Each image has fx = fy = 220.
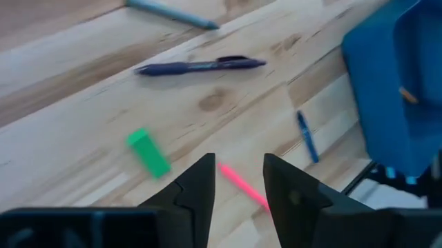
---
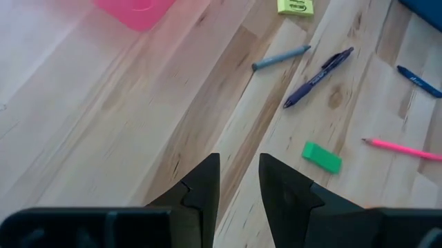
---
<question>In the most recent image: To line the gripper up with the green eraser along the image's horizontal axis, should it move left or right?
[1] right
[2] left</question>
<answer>1</answer>
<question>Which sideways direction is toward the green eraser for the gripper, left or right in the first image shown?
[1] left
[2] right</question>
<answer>1</answer>
